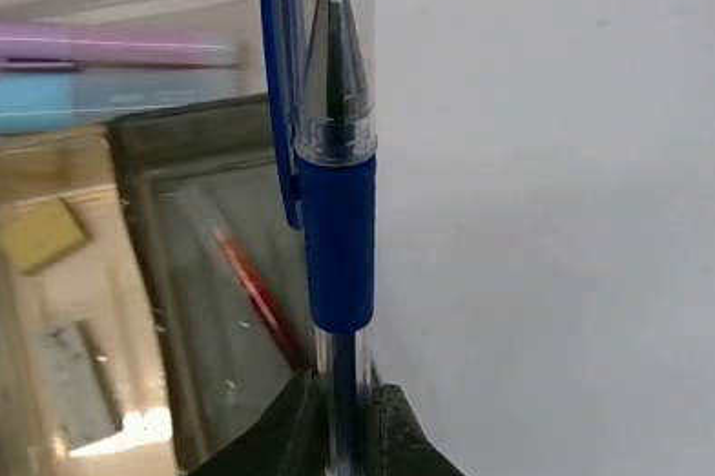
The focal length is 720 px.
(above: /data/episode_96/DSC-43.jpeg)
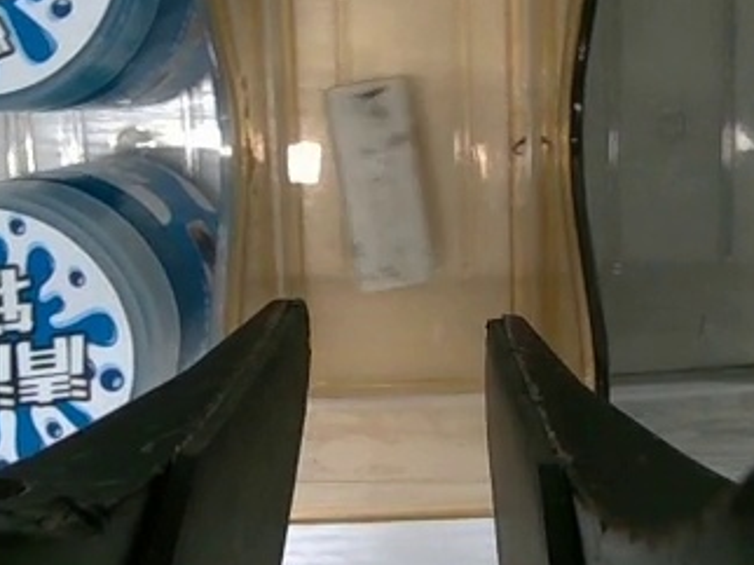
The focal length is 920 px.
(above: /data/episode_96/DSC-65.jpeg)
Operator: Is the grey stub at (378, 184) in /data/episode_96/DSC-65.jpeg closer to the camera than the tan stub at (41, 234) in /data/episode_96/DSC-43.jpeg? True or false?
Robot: true
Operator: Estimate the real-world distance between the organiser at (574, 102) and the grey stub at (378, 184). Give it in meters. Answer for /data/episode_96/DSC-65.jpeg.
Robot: 0.060 metres
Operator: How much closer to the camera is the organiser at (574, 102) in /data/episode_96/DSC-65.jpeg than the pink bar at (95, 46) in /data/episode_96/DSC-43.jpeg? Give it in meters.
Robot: 0.103 metres
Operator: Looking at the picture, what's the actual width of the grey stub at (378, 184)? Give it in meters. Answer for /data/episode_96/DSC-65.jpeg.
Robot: 0.021 metres
